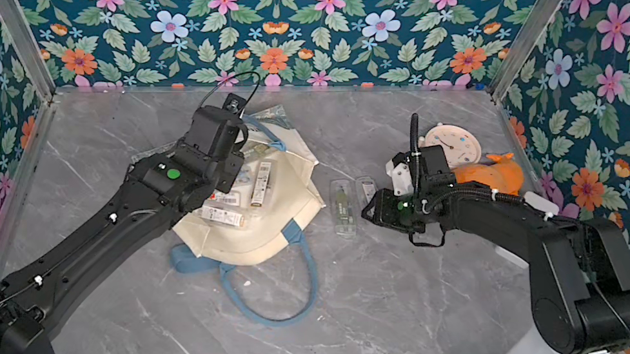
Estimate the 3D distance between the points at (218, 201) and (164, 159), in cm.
42.4
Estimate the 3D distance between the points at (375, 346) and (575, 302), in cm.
43.2
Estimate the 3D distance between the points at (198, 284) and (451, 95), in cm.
79.8
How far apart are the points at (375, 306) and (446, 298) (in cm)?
13.5
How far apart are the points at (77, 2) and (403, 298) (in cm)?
92.9
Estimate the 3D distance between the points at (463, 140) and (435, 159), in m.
0.37
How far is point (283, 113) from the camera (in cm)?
103.9
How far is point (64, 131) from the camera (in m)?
1.16
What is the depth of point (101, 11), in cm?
108.6
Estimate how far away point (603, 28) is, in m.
0.91
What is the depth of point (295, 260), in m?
0.94
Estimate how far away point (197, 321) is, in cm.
87.4
